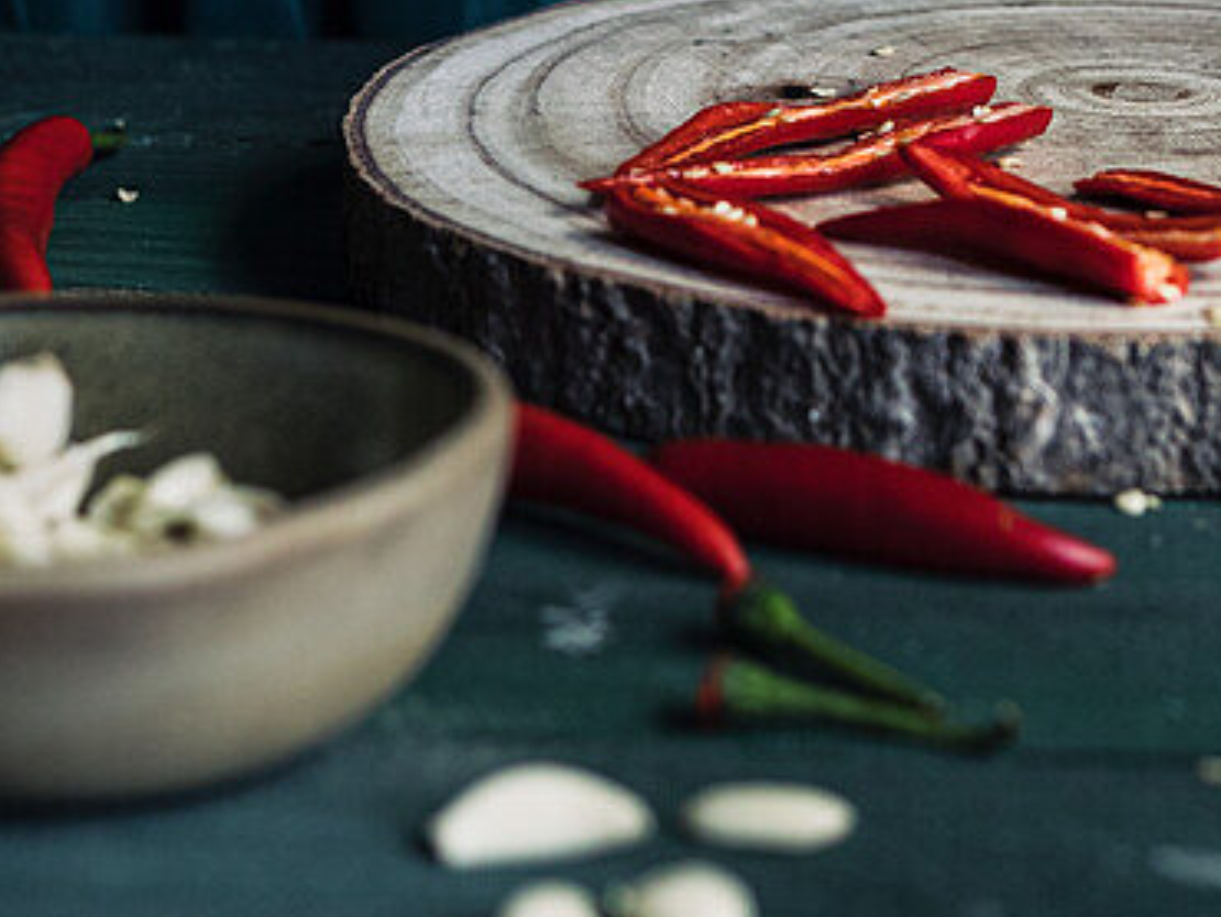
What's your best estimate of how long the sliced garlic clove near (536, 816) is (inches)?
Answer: Approx. 1.2 in.
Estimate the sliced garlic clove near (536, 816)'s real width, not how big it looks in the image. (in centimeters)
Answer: Approx. 1.4 cm.
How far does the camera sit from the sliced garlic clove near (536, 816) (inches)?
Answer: Approx. 29.0 in.
